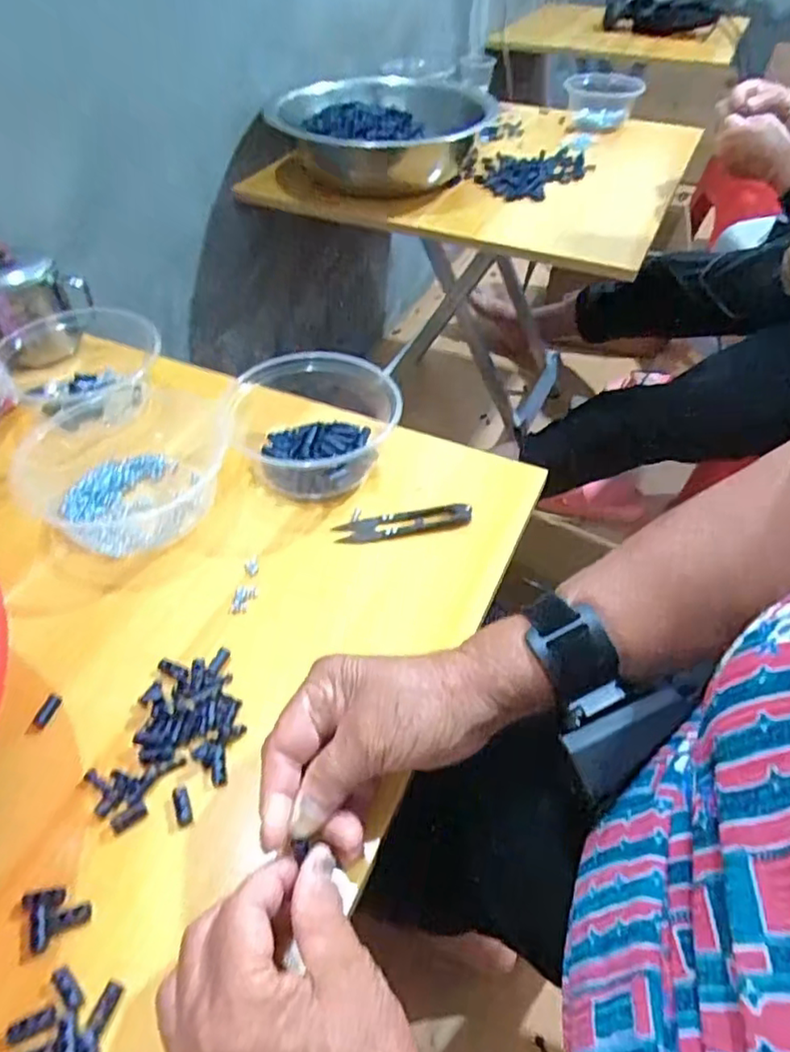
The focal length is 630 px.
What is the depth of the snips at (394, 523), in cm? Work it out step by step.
Edges: (334, 532), (472, 511)
True size ≈ 10.4 cm
Size in pixels = sqrt((472 - 334)^2 + (532 - 511)^2) = 140 px
Distance from the camera = focal length * true size / size in pixels = 630 * 10.4 / 140 = 46.8 cm
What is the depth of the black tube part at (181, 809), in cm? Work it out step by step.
Edges: (178, 786), (186, 827)
True size ≈ 2.2 cm
Size in pixels = sqrt((186 - 178)^2 + (827 - 786)^2) = 42 px
Distance from the camera = focal length * true size / size in pixels = 630 * 2.2 / 42 = 33.0 cm
